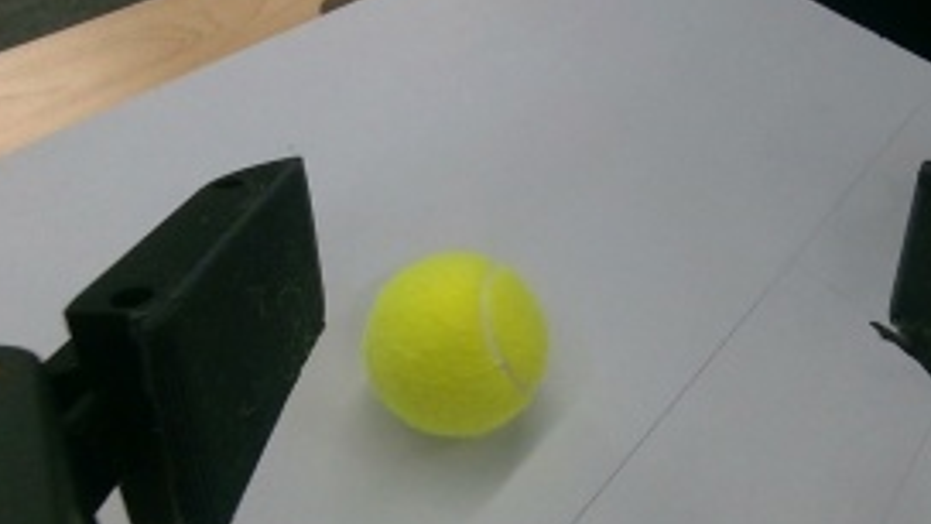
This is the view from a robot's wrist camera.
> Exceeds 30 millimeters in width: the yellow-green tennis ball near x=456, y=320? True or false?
true
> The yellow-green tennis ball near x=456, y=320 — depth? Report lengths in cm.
Looks like 24.5 centimeters.
